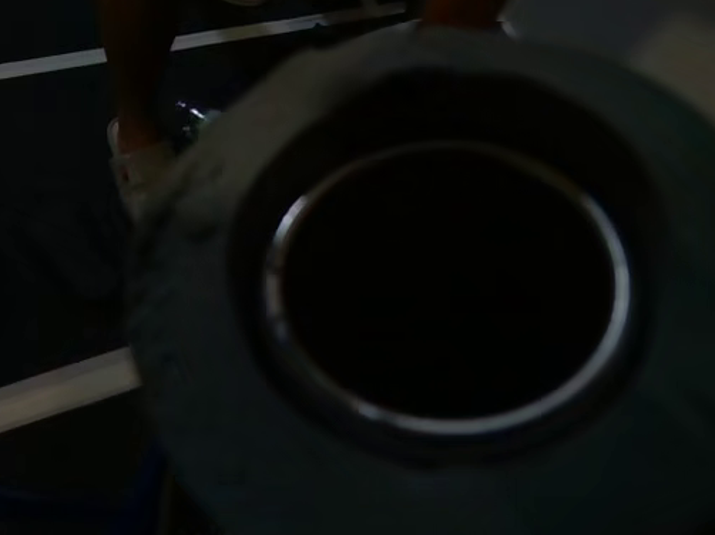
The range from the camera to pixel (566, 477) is 3 in.
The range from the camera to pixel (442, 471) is 3 in.
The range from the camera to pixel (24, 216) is 33 in.
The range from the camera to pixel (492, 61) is 2 in.
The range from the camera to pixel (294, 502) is 3 in.
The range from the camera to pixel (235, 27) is 40 in.
